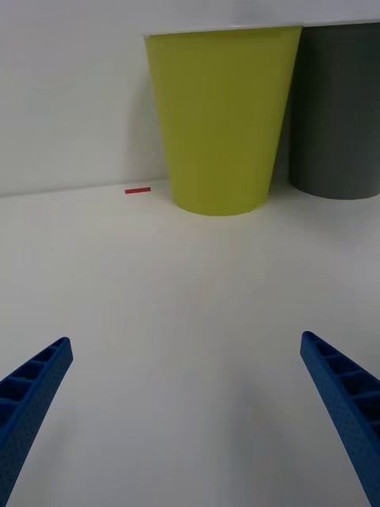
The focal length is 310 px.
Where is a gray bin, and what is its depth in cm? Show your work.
Pixel: (336, 92)
Endpoints: (335, 25), (335, 198)
Span in the image = 198 − 25 = 173 px
Real span ≈ 23.1 cm
Depth = focal length × real span ÷ span in the image = 310 × 23.1 ÷ 173 = 41.4 cm
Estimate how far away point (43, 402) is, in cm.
12.1
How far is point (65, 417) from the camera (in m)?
0.217
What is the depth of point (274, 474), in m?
0.186
